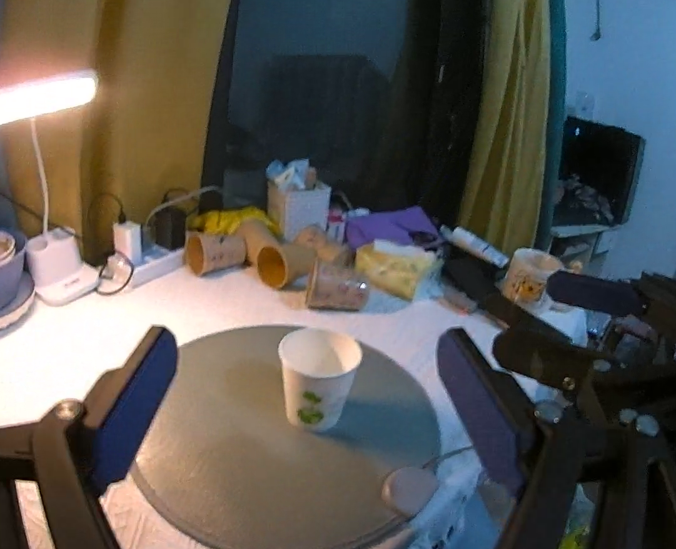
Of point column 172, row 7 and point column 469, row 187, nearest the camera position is point column 172, row 7.
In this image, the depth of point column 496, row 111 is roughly 110.5 cm.
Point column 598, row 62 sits 162.0 cm from the camera.
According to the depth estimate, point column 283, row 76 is 82.2 cm from the camera.
